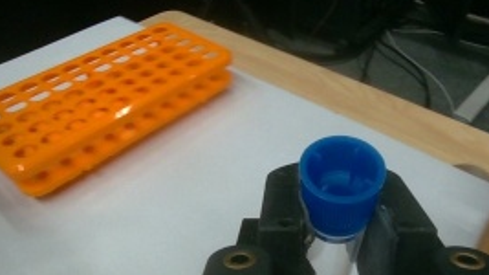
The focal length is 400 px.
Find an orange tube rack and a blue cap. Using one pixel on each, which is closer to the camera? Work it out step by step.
Orange tube rack: at (57, 121), depth ≈ 34.8 cm
Blue cap: at (341, 164), depth ≈ 9.1 cm
Comparison: 9.1 < 34.8
Closer to the camera: blue cap
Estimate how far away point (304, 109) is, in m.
0.438
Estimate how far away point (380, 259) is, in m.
0.082
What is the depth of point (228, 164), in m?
0.379
